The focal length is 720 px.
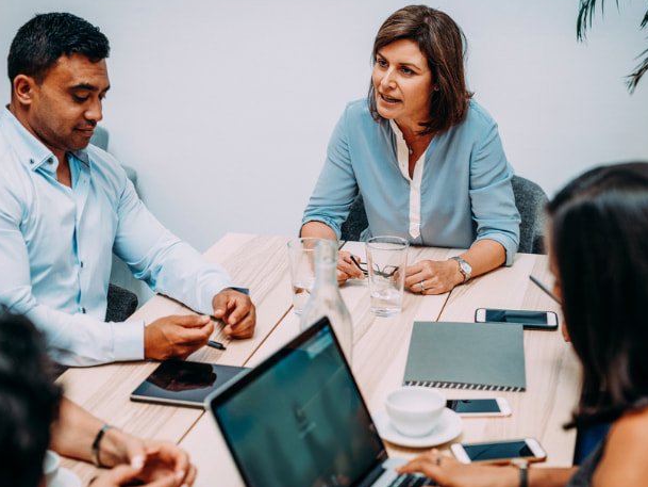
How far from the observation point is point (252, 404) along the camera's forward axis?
96cm

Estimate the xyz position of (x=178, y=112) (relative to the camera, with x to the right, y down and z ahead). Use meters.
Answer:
(-0.67, -0.60, 3.34)

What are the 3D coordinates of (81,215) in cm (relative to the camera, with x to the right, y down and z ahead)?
(-64, -7, 191)

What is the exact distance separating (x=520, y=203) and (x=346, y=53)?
45.0 inches

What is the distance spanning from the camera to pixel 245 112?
3274 mm

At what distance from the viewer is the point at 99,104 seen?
1945 mm

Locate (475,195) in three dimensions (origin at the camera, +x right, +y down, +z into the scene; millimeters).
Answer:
(458, -145, 2178)

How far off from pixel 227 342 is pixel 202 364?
12 cm

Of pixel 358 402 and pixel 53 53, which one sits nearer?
pixel 358 402

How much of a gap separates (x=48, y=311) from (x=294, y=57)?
6.21ft

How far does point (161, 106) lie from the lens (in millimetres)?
3339

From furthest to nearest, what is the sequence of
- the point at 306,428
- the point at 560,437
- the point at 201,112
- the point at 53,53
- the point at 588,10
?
the point at 201,112 → the point at 588,10 → the point at 53,53 → the point at 560,437 → the point at 306,428

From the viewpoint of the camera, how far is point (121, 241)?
2.06 m

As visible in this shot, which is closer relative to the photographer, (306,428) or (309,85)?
(306,428)

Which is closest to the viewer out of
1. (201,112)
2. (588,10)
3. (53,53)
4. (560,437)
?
(560,437)

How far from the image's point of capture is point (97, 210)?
1960mm

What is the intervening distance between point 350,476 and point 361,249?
1.11 meters

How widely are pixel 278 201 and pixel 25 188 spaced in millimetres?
1695

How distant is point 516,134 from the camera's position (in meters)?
2.97

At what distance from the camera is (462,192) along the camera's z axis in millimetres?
2208

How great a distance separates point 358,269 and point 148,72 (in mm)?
1866

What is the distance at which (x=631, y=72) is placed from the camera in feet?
9.09

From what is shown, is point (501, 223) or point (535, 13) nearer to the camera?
point (501, 223)
